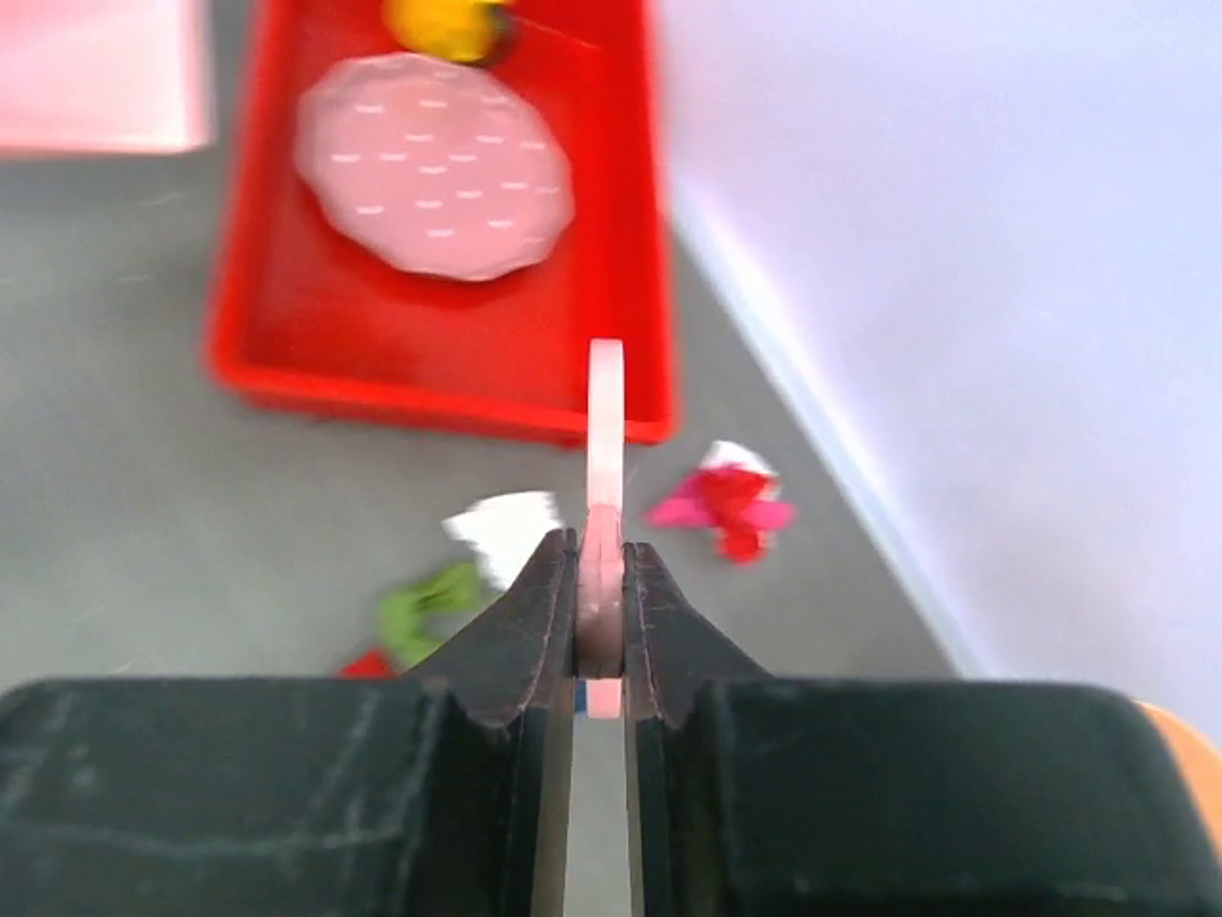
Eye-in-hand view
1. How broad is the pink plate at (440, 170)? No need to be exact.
21cm
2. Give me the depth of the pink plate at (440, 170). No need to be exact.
57cm
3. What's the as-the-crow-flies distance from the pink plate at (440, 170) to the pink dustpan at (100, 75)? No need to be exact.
30cm
